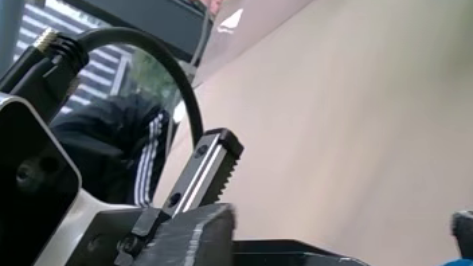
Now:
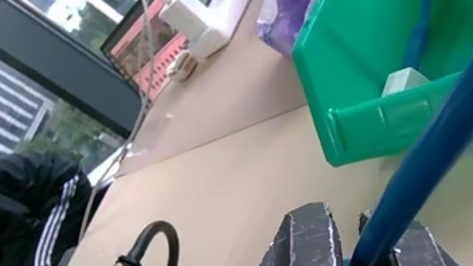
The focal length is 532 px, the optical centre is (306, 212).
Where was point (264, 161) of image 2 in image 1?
[338, 26]
